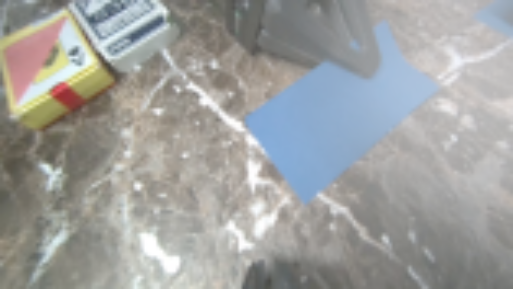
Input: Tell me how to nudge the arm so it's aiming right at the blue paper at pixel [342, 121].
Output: Translate 4.7 centimeters to the right and 4.4 centimeters up.
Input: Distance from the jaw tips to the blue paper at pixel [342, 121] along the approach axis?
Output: 6.4 centimeters along the approach axis.
